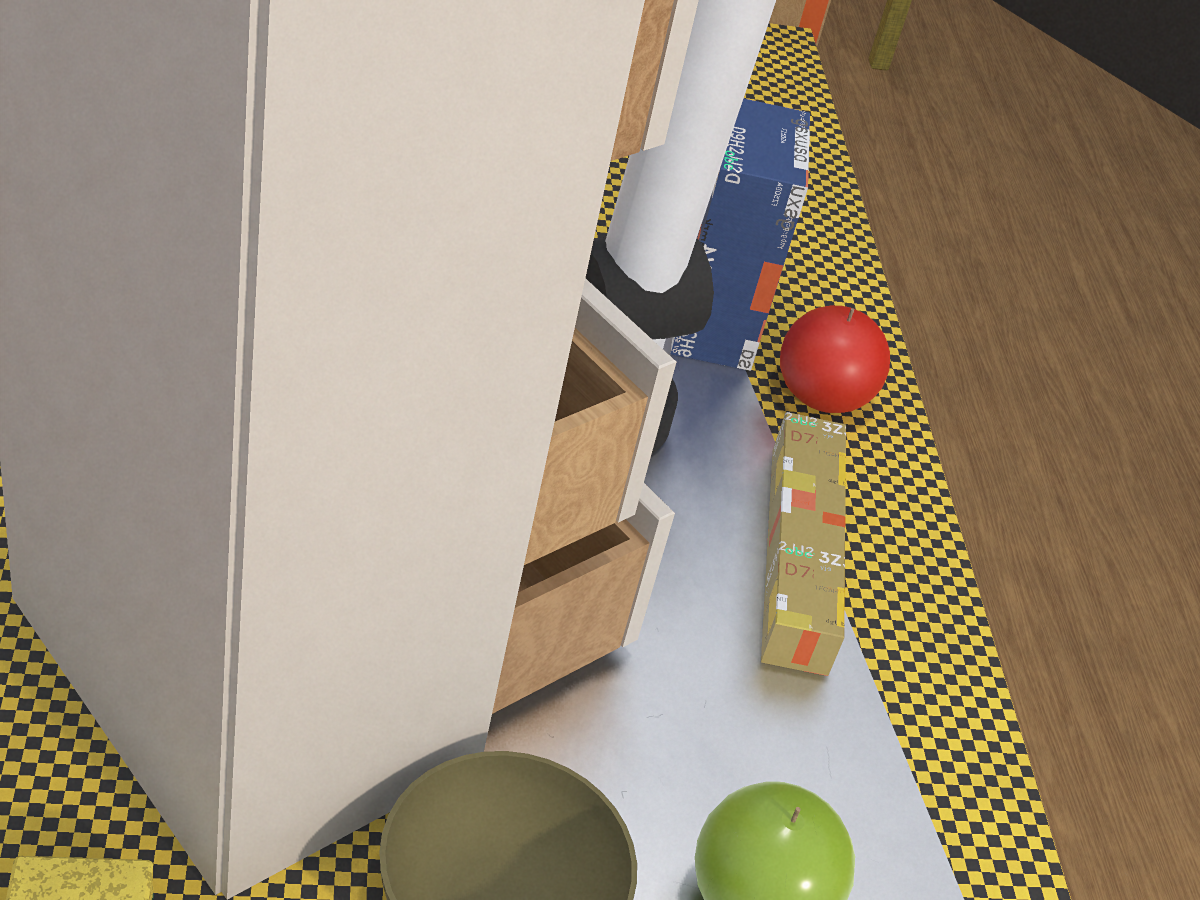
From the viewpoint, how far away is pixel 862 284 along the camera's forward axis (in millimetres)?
1358

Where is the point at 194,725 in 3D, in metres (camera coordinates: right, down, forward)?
(-0.192, 0.130, 0.803)

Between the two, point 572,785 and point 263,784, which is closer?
point 263,784

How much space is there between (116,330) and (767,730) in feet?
1.572

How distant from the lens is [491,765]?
913mm

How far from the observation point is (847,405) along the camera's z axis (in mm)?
1203

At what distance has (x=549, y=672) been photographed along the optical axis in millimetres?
983

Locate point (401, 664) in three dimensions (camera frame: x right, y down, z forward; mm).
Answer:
(-97, 105, 830)

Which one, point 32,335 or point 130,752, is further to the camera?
point 130,752

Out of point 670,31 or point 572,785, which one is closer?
point 670,31

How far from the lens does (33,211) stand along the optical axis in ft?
2.420

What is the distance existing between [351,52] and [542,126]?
0.342ft

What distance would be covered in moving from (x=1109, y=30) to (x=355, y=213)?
3.126 metres

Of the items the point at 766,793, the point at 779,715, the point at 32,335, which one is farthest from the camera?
the point at 779,715

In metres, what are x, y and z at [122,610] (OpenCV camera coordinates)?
(-0.234, 0.079, 0.829)

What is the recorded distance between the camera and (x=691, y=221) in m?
1.037

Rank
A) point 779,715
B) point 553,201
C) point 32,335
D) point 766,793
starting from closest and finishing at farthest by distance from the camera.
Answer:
1. point 553,201
2. point 32,335
3. point 766,793
4. point 779,715

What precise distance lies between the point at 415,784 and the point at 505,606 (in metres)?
0.111

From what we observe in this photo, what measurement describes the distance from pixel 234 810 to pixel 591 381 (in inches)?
10.91

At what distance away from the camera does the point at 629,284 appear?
1065 millimetres

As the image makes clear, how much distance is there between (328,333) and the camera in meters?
0.638

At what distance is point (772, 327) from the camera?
129.6 cm

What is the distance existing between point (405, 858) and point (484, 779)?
0.202 ft
